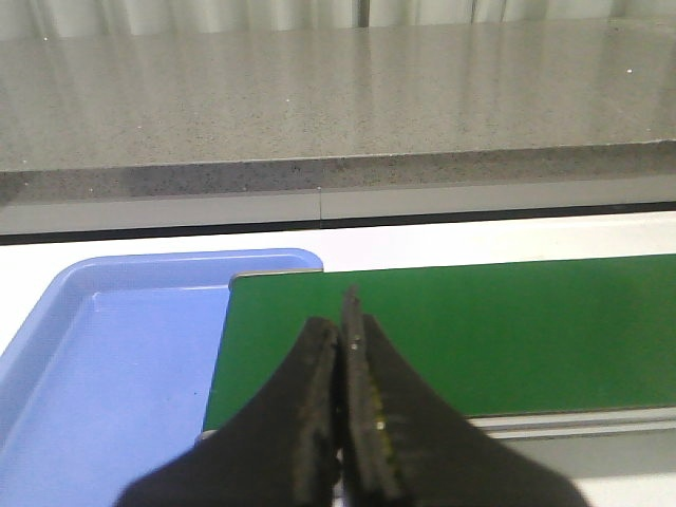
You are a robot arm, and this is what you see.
1. I'm trying to tell which is farther from the camera, the spot at <344, 383> or the spot at <612, 180>.
the spot at <612, 180>
2. How much extra distance from the camera does the spot at <204, 246> have compared with the spot at <209, 343> in inches?
5.3 in
3. How far from the spot at <612, 180> is the spot at <344, 383> in inches?
23.9 in
